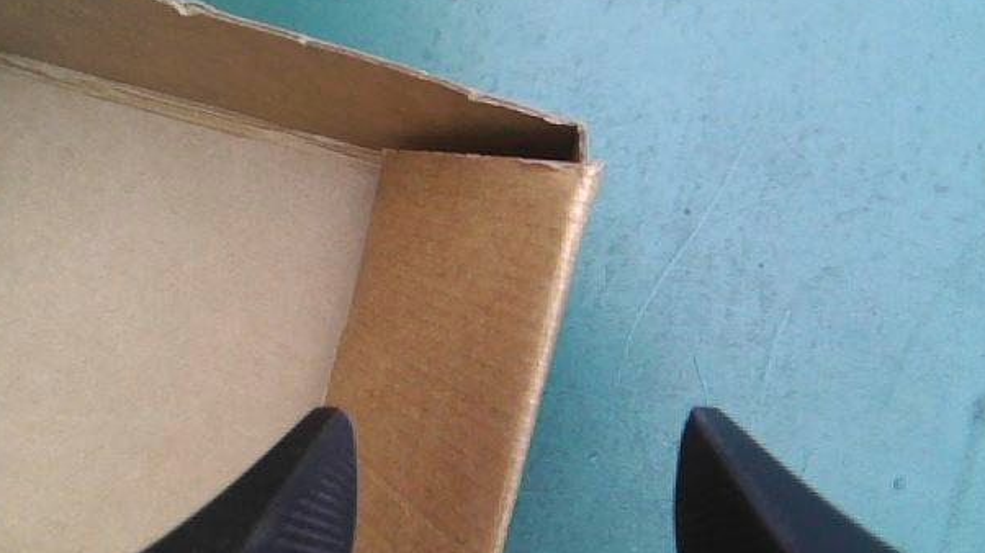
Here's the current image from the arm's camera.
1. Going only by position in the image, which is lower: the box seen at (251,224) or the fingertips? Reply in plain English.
In the image, the fingertips appear lower than the box seen at (251,224).
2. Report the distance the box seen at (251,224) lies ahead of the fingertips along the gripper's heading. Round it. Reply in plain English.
Ignoring sideways offset, the box is ahead of the fingertips along the gripper's pointing direction by 0.17m.
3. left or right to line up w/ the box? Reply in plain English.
The lateral correction needed for the box is to the left.
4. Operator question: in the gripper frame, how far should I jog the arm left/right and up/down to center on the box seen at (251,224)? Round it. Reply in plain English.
The sideways and vertical offset from the gripper's axis to the box seen at (251,224) is 0.09m left and 0.02m down.
